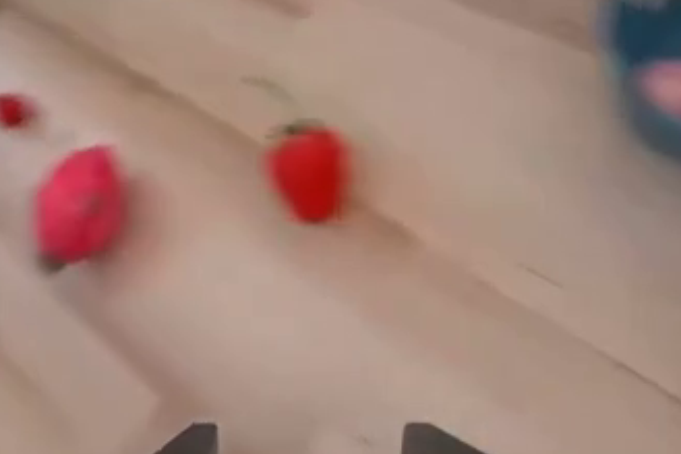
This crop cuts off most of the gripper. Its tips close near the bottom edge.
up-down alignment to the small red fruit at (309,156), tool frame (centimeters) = up: 2.2
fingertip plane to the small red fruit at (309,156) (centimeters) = 22.1
